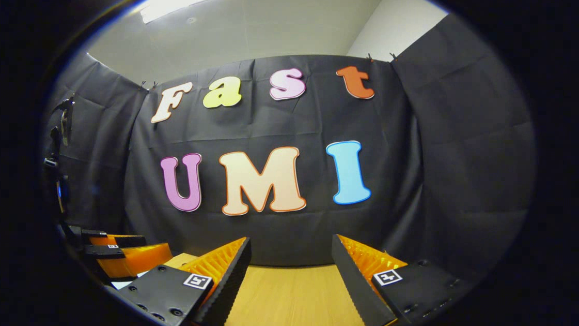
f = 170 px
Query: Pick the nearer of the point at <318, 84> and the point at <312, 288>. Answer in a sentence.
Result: The point at <312, 288> sits closer.
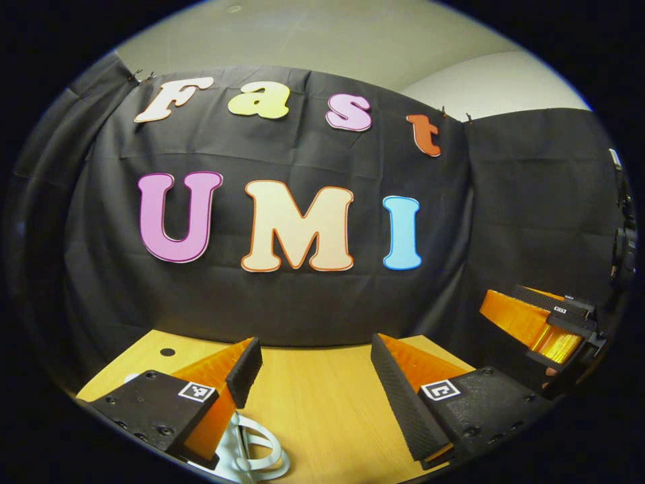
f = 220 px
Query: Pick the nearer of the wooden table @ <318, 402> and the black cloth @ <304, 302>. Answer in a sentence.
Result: The wooden table sits closer.
